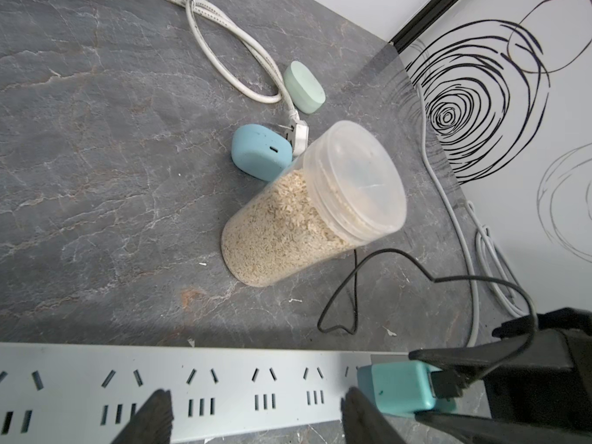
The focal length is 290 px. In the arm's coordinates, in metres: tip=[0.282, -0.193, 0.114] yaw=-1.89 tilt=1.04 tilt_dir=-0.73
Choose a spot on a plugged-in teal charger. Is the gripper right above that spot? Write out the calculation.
Plugged-in teal charger: at (395, 386)
Spot straight below the gripper: (153, 388)
Error right in the picture ≈ 0.138 m
Error up in the picture ≈ 0.000 m
Picture right, in the arm's axes = (cos(yaw), sin(yaw)) = (cos(-1.89), sin(-1.89)) = (-0.314, -0.949)
Picture up, in the arm's axes = (-sin(yaw), cos(yaw)) = (0.949, -0.314)
Move = error right × picture right + error up × picture up = 0.138 × (-0.314, -0.949) + 0.000 × (0.949, -0.314) = (-0.043, -0.131) m
Target = tip + move = (0.282, -0.193) + (-0.043, -0.131) = (0.239, -0.324) m
Length of the move = √((-0.043)² + (-0.131)²) = 0.138 m
Lined up (within 0.02 m)? 0.138 ≥ 0.02, so no
